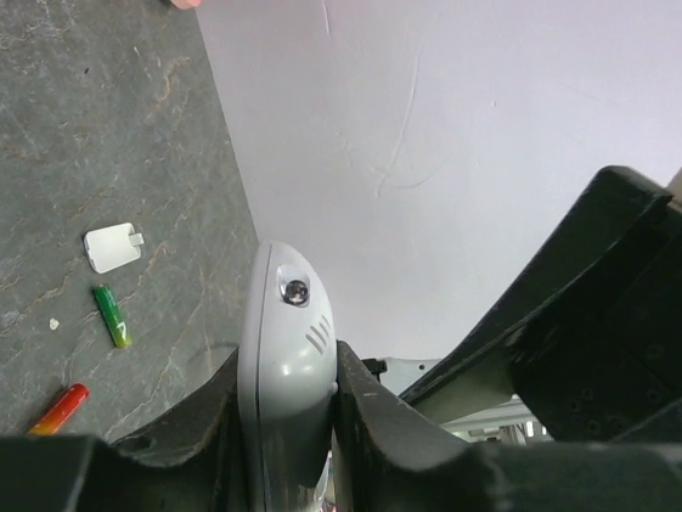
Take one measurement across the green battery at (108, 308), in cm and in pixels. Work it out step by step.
True size ≈ 4.4 cm
Opposite edges: (99, 285), (125, 347)
Size in the image = √((125 − 99)² + (347 − 285)²) = 67 px
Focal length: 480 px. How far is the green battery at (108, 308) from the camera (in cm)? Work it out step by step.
Depth = focal length × true size ÷ size in the image = 480 × 4.4 ÷ 67 = 31.5 cm
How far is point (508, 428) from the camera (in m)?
0.947
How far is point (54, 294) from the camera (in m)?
0.267
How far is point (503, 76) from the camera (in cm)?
64.0
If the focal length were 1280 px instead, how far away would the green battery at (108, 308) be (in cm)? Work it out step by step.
Depth = focal length × true size ÷ size in the image = 1280 × 4.4 ÷ 67 = 84.1 cm
